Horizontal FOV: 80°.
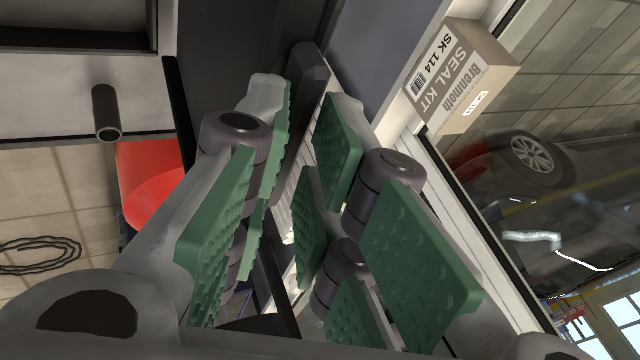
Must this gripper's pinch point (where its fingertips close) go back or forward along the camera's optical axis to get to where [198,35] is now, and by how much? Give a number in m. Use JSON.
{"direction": "forward", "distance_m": 0.182}

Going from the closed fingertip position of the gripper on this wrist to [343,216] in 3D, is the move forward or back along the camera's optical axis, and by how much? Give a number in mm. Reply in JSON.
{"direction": "back", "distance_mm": 29}

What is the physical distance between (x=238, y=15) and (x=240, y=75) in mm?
31

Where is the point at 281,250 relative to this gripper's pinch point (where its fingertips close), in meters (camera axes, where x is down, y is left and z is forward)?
(0.398, 0.206, 2.019)

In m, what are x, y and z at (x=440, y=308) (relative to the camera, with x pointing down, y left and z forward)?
(0.021, -0.020, 0.064)

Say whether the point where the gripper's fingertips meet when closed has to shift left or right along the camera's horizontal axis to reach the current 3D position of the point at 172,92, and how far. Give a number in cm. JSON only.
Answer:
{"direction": "left", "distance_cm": 14.3}

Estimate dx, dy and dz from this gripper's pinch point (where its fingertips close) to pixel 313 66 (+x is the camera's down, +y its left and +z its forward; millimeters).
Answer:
(-32, -8, -10)

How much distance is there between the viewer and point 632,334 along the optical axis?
31.235 feet

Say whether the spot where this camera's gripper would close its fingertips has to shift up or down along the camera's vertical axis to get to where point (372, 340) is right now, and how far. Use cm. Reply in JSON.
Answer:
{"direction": "down", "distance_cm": 3.8}

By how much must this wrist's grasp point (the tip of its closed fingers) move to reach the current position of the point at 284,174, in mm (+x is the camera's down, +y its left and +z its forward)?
(1, 5, 29)

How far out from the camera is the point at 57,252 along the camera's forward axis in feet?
8.061

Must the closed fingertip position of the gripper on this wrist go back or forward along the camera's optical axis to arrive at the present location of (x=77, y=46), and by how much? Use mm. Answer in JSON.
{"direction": "forward", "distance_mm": 266}

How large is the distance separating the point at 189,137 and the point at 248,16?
0.662 feet

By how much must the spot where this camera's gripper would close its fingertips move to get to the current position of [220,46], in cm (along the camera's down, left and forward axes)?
(-8.4, 5.5, 12.1)

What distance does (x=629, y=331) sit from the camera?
9.571 metres

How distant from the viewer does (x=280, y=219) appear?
173.1cm

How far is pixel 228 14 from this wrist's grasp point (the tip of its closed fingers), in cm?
14.2

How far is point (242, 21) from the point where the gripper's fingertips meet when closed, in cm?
11.4

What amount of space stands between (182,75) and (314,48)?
1.065ft

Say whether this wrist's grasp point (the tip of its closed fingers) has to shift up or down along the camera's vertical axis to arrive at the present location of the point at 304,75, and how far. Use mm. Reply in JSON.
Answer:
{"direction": "up", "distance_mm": 30}
